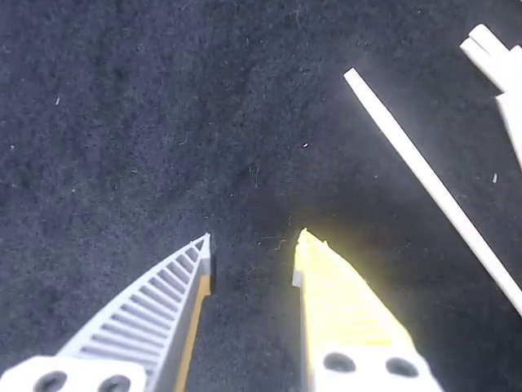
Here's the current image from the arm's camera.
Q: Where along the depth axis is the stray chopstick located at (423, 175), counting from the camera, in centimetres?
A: I'd estimate 15.1 cm.
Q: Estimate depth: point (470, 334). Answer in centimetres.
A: Depth: 15.8 cm.
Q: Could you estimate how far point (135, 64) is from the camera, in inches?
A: Estimated at 5.8 in.
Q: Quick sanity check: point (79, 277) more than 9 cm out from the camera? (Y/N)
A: Y
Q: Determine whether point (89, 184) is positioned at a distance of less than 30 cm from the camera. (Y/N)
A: Y
